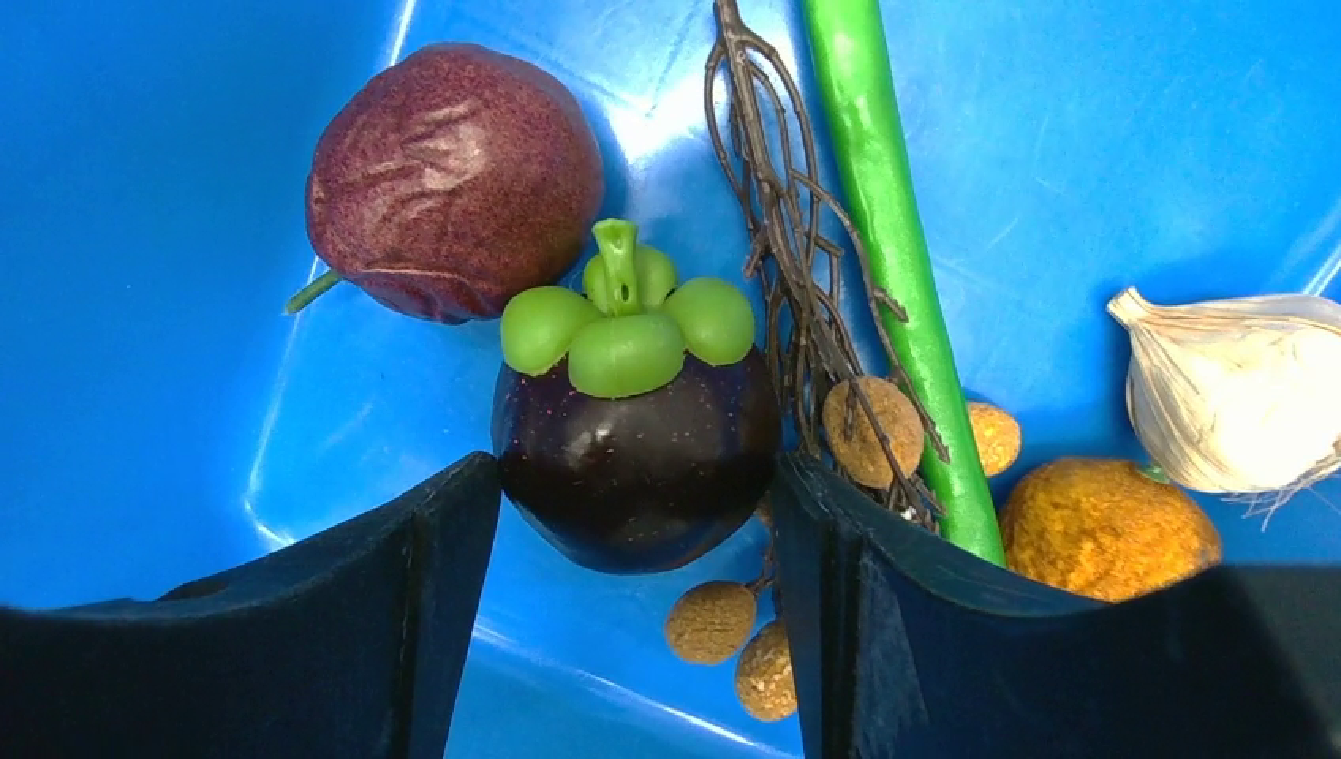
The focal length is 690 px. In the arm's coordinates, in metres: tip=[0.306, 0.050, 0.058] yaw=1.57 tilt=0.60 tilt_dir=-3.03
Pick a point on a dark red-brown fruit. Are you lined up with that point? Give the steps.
Dark red-brown fruit: pixel (454, 181)
Where the gripper would land if lowered straight down: (633, 465)
Offset right in the image ~ -0.032 m
Offset up in the image ~ 0.059 m
Image right, in the arm's axes = (cos(yaw), sin(yaw)) = (cos(1.57), sin(1.57)) = (0.001, 1.000)
Image up, in the arm's axes = (-sin(yaw), cos(yaw)) = (-1.000, 0.001)
Move = offset right * image right + offset up * image up = -0.032 * (0.001, 1.000) + 0.059 * (-1.000, 0.001) = (-0.059, -0.032) m
New position = tip + move = (0.306, 0.050) + (-0.059, -0.032) = (0.247, 0.018) m
Length of the move = sqrt((-0.059)**2 + (-0.032)**2) = 0.067 m
Lined up (within 0.02 m)? 0.067 >= 0.02, so no
